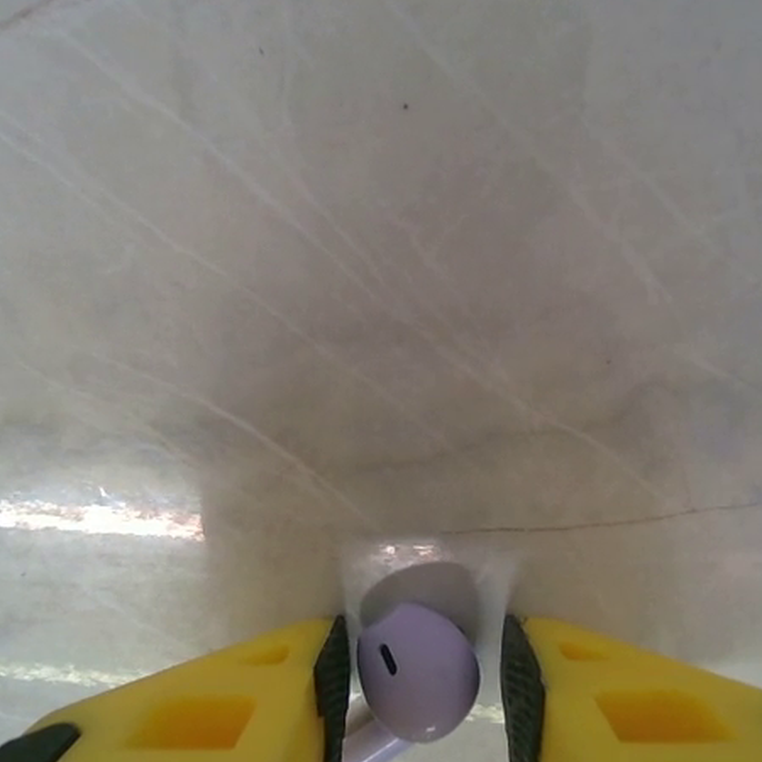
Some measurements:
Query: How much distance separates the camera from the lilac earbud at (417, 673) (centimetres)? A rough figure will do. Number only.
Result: 9
